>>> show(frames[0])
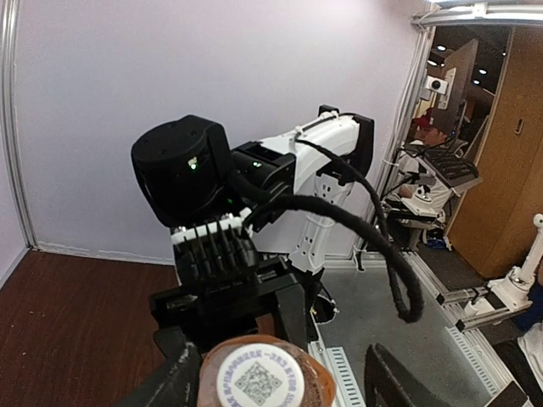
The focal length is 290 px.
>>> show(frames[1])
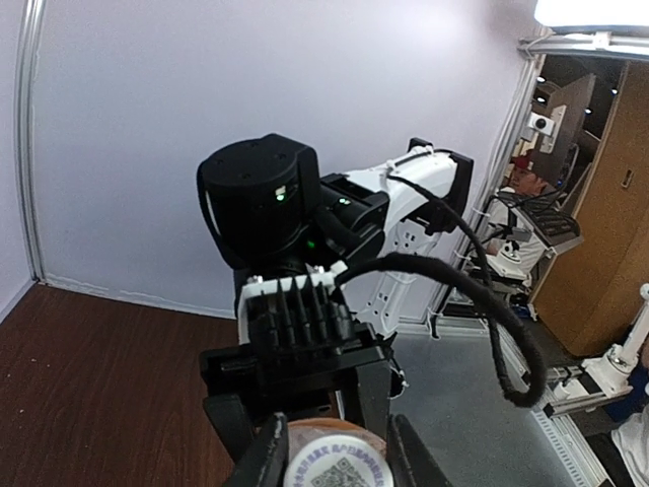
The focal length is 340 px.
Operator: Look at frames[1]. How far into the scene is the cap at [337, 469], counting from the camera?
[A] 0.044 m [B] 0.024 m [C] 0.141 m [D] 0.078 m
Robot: D
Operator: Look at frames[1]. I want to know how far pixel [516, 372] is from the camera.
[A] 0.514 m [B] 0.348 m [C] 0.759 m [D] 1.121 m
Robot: C
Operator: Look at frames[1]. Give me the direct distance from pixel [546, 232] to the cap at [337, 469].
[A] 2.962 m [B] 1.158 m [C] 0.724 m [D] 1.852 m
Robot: C
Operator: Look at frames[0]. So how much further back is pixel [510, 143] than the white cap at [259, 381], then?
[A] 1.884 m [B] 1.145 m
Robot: A
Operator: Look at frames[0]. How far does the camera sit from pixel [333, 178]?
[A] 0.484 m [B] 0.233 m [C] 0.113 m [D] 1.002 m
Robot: A
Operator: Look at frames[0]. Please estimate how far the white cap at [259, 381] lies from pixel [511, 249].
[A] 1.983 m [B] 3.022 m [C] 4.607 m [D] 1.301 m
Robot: B
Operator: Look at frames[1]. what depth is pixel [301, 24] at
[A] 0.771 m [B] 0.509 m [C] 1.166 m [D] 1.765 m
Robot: B
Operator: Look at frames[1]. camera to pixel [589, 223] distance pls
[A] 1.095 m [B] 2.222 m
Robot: B
